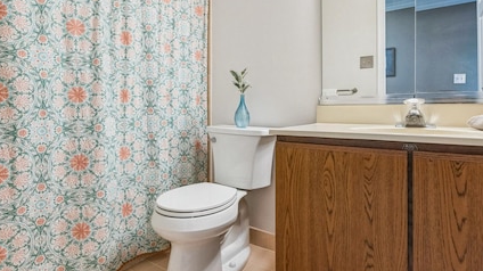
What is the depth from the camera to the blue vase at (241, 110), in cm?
176.1
